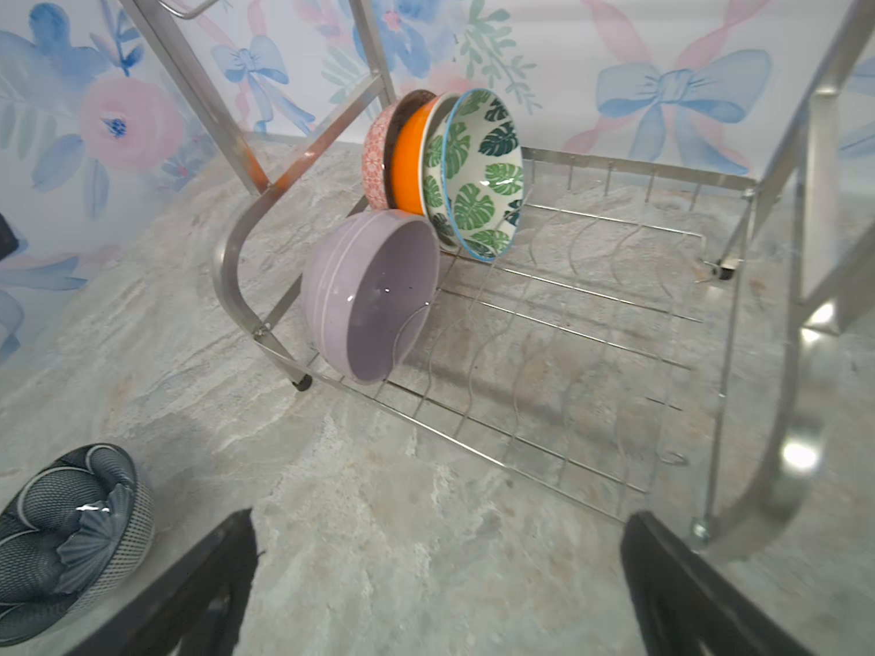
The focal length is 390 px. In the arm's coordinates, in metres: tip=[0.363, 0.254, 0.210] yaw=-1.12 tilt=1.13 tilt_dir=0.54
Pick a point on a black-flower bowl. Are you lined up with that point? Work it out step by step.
Black-flower bowl: pixel (70, 536)
Where the gripper would land if lowered straight down: (491, 591)
Offset right in the picture ≈ -0.323 m
Offset up in the picture ≈ 0.037 m
Picture right, in the arm's axes = (cos(yaw), sin(yaw)) = (cos(-1.12), sin(-1.12)) = (0.436, -0.900)
Picture up, in the arm's axes = (-sin(yaw), cos(yaw)) = (0.900, 0.436)
Move = offset right · picture right + offset up · picture up = -0.323 · (0.436, -0.900) + 0.037 · (0.900, 0.436) = (-0.108, 0.307) m
Goal = tip + move = (0.363, 0.254) + (-0.108, 0.307) = (0.255, 0.561) m
Distance to move = √((-0.108)² + 0.307²) = 0.325 m
Lined up (within 0.02 m)? 0.325 ≥ 0.02, so no
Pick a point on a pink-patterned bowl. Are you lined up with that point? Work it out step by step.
Pink-patterned bowl: pixel (378, 149)
Where the gripper would land if lowered straight down: (491, 591)
Offset right in the picture ≈ -0.052 m
Offset up in the picture ≈ 0.250 m
Picture right, in the arm's axes = (cos(yaw), sin(yaw)) = (cos(-1.12), sin(-1.12)) = (0.436, -0.900)
Picture up, in the arm's axes = (-sin(yaw), cos(yaw)) = (0.900, 0.436)
Move = offset right · picture right + offset up · picture up = -0.052 · (0.436, -0.900) + 0.250 · (0.900, 0.436) = (0.202, 0.156) m
Goal = tip + move = (0.363, 0.254) + (0.202, 0.156) = (0.565, 0.410) m
Distance to move = √(0.202² + 0.156²) = 0.255 m
Lined up (within 0.02 m)? 0.255 ≥ 0.02, so no
